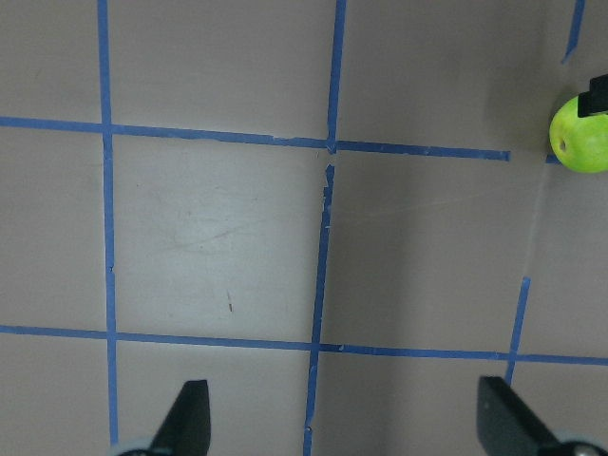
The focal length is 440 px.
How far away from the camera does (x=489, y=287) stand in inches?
20.27

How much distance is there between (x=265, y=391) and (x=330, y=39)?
411 millimetres

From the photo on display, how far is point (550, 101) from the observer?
468mm

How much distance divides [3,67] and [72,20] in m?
0.089

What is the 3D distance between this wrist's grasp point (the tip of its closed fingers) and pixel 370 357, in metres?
0.391

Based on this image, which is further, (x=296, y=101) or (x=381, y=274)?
(x=381, y=274)

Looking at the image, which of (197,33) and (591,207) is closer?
(197,33)

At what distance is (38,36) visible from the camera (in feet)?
1.465

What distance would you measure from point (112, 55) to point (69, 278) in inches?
9.92

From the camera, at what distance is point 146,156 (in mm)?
476

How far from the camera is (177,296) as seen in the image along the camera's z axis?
513 mm

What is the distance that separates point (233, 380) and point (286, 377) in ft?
0.213

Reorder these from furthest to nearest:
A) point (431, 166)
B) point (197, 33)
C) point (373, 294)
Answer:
point (373, 294), point (431, 166), point (197, 33)

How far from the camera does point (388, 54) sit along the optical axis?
0.456 meters

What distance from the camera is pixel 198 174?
48.1 centimetres

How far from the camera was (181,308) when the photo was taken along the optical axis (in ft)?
1.692

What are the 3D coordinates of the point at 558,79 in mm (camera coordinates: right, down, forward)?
(265, -159, 463)

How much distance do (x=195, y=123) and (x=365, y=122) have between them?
0.594ft

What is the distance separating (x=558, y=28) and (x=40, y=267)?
2.027 ft

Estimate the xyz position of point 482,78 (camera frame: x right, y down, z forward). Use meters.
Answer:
(0.184, -0.159, 0.462)

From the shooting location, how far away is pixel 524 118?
472mm

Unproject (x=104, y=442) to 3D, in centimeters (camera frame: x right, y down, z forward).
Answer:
(-25.6, 26.8, 55.5)

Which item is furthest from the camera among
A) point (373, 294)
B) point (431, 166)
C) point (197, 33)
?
point (373, 294)

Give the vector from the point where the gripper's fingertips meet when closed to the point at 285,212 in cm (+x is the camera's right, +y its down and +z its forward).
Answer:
(-3.6, -7.7, 33.2)

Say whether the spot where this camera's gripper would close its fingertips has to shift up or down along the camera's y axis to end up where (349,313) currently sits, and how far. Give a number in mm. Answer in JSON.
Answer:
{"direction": "down", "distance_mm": 42}

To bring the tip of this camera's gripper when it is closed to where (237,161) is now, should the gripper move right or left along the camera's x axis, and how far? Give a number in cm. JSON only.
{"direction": "left", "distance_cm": 8.7}

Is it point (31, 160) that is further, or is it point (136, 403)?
point (136, 403)
